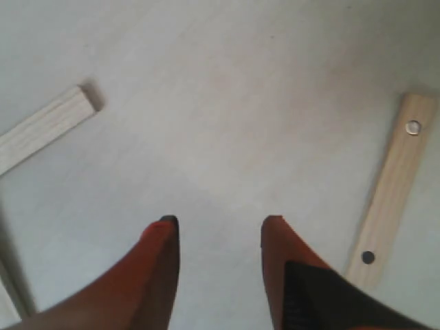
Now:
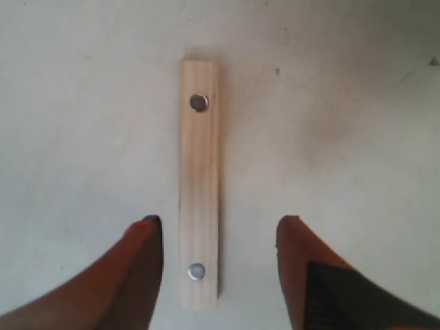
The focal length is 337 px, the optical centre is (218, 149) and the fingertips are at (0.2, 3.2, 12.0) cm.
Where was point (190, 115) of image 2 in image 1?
[403, 135]
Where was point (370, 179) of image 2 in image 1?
out of view
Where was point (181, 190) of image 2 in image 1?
[376, 192]
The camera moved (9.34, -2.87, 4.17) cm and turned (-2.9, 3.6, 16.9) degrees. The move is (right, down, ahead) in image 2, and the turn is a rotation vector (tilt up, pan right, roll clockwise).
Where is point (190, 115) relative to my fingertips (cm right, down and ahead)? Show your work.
Same point in image 1: (403, 135)
Lens distortion: small
Corrected for the turn = (403, 135) rotated by (2.9, -3.6, -16.9) degrees = (364, 70)
Shift in x = 364 - 190 = 174 px
Pixels from centre = 364 - 218 = 146 px
Depth = (focal length · move right - pixels from centre · move ahead) / shift = (337 · 9.34 - 146 · 4.17) / 174 = (3147.58 - 608.82) / 174 = 2538.76 / 174 = 14.6 cm
Right of the camera = (x - centre x) · depth / focal length = (190 - 218) · 14.6 / 337 = -1.2 cm
Down from the camera = (y - centre y) · depth / focal length = (115 - 149) · 14.6 / 337 = -1.5 cm
From the fingertips = (right, down, depth) - fingertips = (-1.2, -1.5, 14.6) - (0.2, 3.2, 12.0) = (-1.4, -4.7, 2.6) cm
Between the fingers? no
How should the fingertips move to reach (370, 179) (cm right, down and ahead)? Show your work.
Same point in image 1: out of view, so can't triangulate
Estimated depth ≈ 15.9 cm
Right of the camera = (x - centre x) · depth / focal length = (370 - 218) · 15.9 / 337 = 7.2 cm
Down from the camera = (y - centre y) · depth / focal length = (179 - 149) · 15.9 / 337 = 1.4 cm
From the fingertips = (right, down, depth) - fingertips = (7.2, 1.4, 15.9) - (0.2, 3.2, 12.0) = (7.0, -1.8, 3.9) cm
Between the fingers? no
